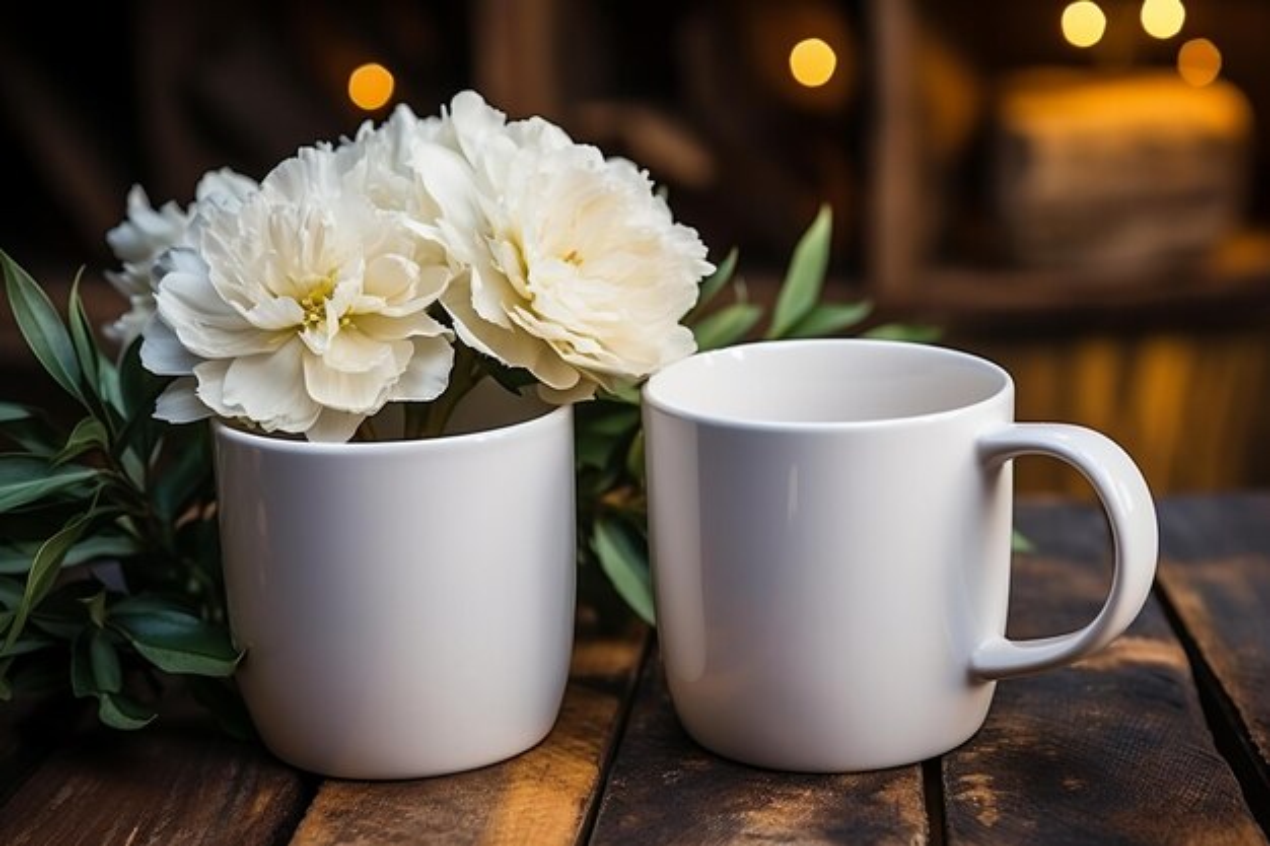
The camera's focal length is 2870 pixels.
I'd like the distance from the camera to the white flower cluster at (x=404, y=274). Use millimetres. 666 millimetres
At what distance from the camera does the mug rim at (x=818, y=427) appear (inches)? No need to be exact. 26 inches
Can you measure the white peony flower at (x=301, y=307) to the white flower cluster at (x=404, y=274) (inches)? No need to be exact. 1 inch
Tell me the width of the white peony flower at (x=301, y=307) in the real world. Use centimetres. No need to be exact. 7 centimetres
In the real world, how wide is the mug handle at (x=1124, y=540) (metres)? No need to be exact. 0.04 metres
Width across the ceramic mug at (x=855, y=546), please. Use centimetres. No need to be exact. 12 centimetres
